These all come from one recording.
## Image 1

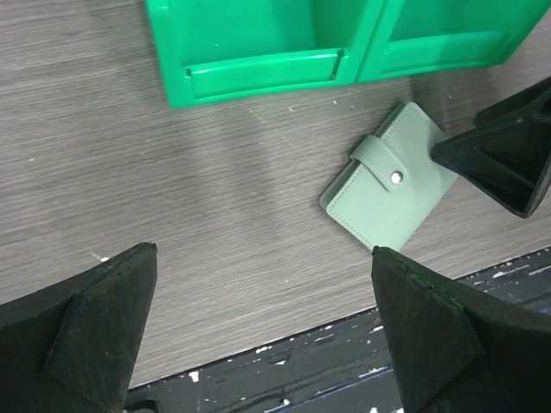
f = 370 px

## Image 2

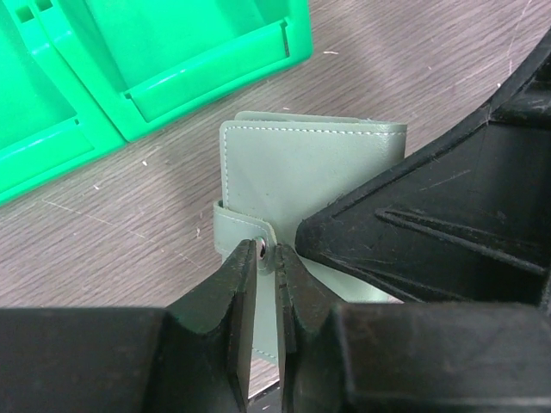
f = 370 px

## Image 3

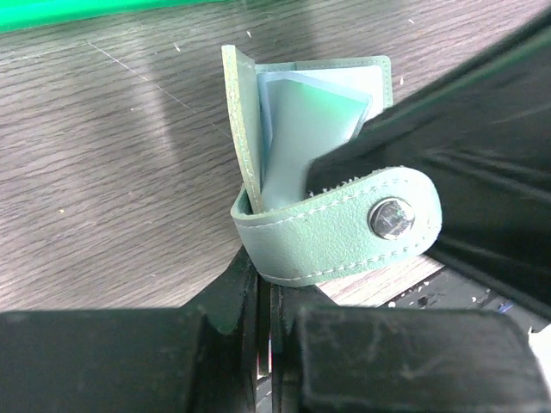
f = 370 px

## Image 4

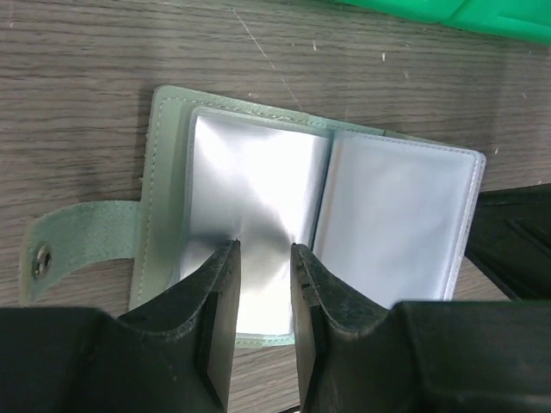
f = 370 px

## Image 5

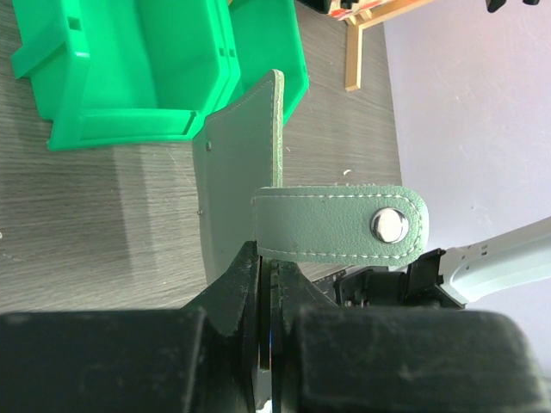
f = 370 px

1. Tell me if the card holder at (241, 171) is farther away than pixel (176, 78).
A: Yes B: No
B
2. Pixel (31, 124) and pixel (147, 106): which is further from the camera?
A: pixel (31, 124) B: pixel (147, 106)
B
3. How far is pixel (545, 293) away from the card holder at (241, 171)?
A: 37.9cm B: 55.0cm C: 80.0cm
C
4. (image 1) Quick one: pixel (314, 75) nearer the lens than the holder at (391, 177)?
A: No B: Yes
B
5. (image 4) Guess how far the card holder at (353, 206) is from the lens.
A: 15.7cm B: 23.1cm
A
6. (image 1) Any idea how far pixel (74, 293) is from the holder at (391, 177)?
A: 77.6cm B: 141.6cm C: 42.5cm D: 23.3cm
D
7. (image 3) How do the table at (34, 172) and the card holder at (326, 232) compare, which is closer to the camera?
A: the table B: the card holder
B
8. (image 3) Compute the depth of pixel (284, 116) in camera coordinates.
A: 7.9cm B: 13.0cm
B
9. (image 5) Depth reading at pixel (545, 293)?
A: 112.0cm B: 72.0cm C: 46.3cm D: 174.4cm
B
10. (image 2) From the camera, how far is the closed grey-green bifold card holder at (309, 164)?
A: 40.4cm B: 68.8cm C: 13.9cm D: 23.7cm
C
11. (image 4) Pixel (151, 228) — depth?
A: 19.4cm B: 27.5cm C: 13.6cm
C
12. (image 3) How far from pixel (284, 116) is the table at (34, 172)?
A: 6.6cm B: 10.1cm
B
